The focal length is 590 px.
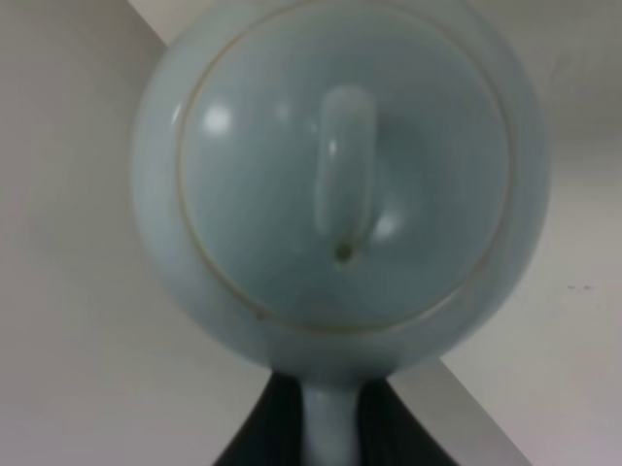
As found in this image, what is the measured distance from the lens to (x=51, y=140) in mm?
304

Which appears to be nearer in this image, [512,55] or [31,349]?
[512,55]

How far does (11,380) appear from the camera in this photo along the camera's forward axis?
0.315 metres

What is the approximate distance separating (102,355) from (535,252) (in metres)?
0.224

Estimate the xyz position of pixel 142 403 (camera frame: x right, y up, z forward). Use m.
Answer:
(-0.093, -0.089, 0.320)

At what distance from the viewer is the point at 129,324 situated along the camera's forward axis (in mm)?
316

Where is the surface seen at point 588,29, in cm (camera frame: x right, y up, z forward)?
(7.1, 5.5, 15.6)

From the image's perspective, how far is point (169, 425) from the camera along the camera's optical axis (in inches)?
12.73

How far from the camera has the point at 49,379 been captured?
31.6 centimetres

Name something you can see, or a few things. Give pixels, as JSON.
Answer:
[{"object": "blue porcelain teapot", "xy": [340, 175]}]

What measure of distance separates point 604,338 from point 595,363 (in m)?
0.020

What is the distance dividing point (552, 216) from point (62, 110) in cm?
24.0

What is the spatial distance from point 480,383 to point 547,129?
0.584 feet

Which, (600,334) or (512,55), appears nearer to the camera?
(512,55)

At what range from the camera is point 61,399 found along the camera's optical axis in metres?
0.317

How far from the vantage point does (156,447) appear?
32.4cm

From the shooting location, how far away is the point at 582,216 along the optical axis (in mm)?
200

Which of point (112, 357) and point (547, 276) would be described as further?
point (112, 357)
